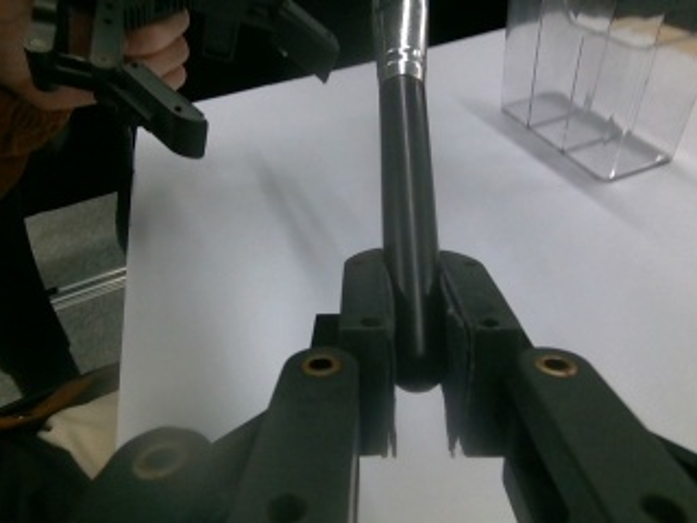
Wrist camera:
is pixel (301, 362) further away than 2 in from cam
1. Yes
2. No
1
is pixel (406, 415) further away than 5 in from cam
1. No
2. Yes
2
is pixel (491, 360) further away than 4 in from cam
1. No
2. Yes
1
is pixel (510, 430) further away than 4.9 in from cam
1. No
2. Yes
1
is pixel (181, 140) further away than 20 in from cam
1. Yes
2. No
2
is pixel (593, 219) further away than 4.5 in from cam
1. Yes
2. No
1
